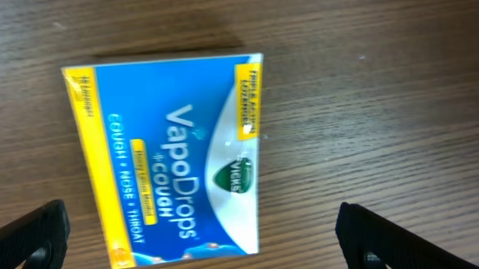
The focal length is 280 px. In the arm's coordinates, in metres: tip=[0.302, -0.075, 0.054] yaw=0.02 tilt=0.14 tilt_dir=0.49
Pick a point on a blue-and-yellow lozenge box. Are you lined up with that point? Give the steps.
Blue-and-yellow lozenge box: at (167, 112)
Spot straight below the gripper: (200, 163)
Gap right in the picture ≈ -0.014 m
Gap up in the picture ≈ 0.024 m
Picture right, in the arm's axes = (cos(yaw), sin(yaw)) = (cos(0.02), sin(0.02)) = (1.000, 0.020)
Picture up, in the arm's axes = (-sin(yaw), cos(yaw)) = (-0.020, 1.000)
Move = gap right * picture right + gap up * picture up = -0.014 * (1.000, 0.020) + 0.024 * (-0.020, 1.000) = (-0.014, 0.024) m
Goal = tip + move = (0.302, -0.075) + (-0.014, 0.024) = (0.288, -0.051) m
Distance to move = sqrt((-0.014)^2 + 0.024^2) = 0.028 m
Lined up (within 0.02 m)? 0.028 >= 0.02, so no
